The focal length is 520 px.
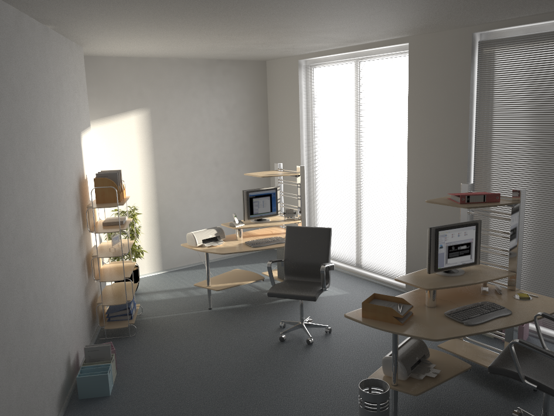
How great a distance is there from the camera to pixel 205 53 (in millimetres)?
6670

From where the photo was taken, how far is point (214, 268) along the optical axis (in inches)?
299

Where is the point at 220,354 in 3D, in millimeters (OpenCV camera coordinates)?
(-537, 1379, 4907)

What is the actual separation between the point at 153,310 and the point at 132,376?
1558 mm

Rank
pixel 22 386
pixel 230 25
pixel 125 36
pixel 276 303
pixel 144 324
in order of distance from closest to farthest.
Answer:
pixel 22 386
pixel 230 25
pixel 125 36
pixel 144 324
pixel 276 303

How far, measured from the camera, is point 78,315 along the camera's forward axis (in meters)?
4.76

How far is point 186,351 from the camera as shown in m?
4.99

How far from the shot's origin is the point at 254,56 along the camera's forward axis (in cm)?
733

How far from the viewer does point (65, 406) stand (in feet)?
13.4

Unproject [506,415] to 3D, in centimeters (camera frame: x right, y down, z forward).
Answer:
(167, 151, 380)

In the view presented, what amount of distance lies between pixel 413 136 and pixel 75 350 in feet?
13.6

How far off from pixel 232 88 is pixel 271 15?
365 centimetres

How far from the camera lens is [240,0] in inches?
141

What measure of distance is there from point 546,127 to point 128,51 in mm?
4613

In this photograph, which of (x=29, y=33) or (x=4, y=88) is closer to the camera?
(x=4, y=88)

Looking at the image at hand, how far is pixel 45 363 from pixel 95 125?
12.2ft

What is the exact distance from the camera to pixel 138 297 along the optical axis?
21.3 ft

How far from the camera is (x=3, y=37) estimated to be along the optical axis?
3.29 metres

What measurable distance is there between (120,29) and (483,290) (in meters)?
3.82

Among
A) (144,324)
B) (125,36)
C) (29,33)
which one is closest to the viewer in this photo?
(29,33)

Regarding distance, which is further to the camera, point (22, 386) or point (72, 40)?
point (72, 40)

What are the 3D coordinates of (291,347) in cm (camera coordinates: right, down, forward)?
(14, 134, 499)

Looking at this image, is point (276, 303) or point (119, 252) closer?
point (119, 252)
